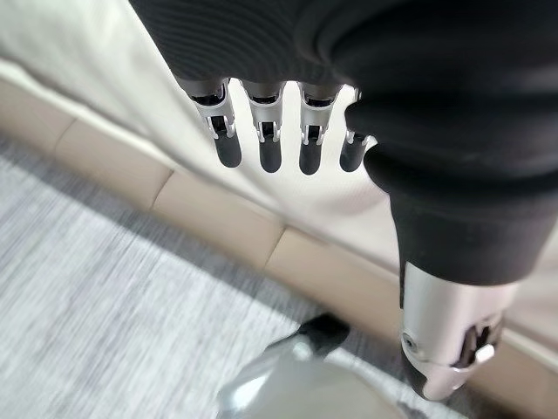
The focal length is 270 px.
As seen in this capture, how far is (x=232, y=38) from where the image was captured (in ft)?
0.223

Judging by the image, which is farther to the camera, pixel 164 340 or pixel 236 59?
pixel 164 340

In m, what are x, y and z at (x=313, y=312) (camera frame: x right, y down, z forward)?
(0.065, 0.198, 0.615)

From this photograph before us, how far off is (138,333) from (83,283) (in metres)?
0.178

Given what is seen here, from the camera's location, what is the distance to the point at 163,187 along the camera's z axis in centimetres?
47.1

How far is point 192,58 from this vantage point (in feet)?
0.261

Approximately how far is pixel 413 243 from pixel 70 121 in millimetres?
630

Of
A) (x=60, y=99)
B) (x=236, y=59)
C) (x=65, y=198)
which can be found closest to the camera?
(x=236, y=59)

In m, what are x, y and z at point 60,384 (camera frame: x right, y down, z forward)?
(-0.447, 0.317, 0.541)

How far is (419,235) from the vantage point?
6.4 cm

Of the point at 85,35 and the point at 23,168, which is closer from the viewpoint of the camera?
the point at 85,35

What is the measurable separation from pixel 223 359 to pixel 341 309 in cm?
30.2

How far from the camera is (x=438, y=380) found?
82 millimetres

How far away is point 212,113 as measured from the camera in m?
0.127

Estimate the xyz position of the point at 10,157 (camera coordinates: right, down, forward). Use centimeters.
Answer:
(-74.1, -18.4, 73.3)

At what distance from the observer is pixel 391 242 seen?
1.168 feet

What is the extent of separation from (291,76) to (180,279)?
0.627m

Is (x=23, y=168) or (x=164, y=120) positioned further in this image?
(x=23, y=168)

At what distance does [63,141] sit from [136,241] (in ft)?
0.844

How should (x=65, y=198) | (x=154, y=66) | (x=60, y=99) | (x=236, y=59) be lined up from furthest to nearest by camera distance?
(x=65, y=198), (x=60, y=99), (x=154, y=66), (x=236, y=59)

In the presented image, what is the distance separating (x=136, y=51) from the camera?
0.347m

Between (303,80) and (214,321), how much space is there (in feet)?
1.975

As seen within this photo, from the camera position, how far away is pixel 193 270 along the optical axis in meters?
0.641
